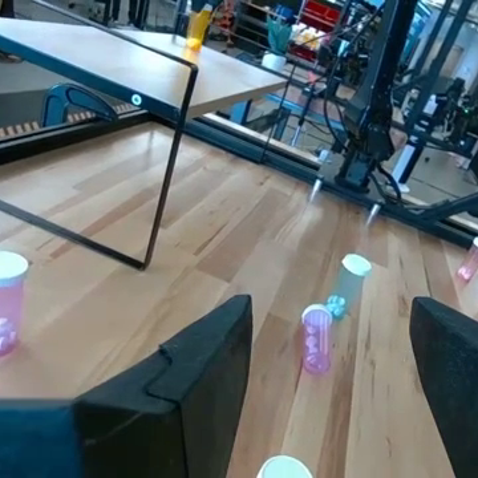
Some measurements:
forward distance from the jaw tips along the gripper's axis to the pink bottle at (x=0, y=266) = 12.2 centimeters
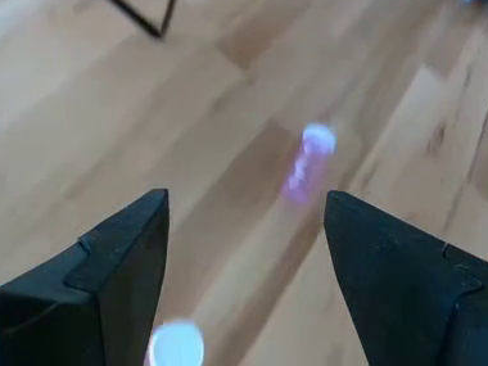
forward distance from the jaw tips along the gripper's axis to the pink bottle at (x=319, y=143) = 22.4 centimeters
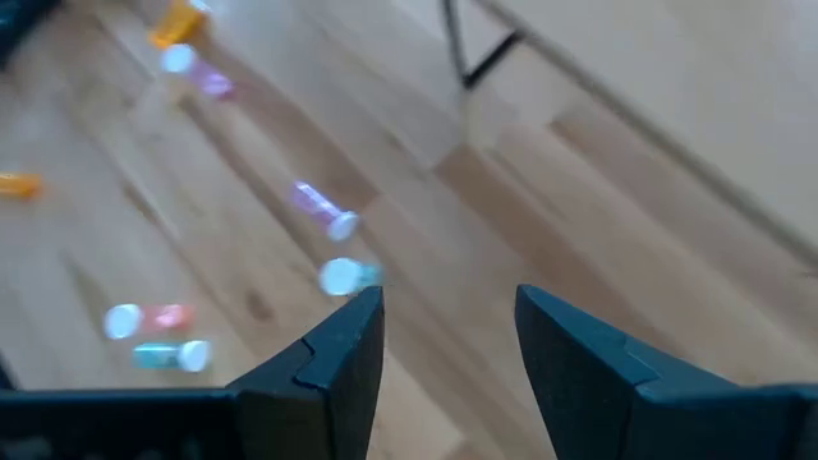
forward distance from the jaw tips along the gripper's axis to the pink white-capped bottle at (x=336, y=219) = 25.5 centimeters
